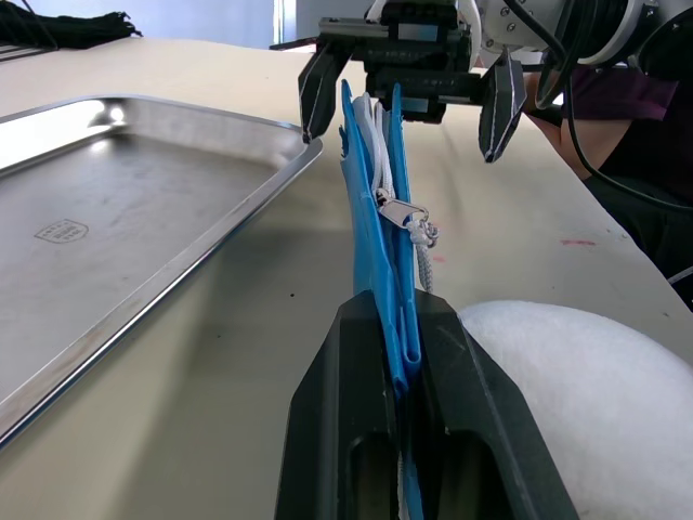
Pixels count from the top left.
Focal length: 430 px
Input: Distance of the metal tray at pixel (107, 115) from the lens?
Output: 33.9 centimeters
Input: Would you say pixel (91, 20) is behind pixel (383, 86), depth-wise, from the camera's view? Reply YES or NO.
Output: YES
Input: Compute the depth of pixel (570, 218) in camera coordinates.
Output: 27.6 centimeters
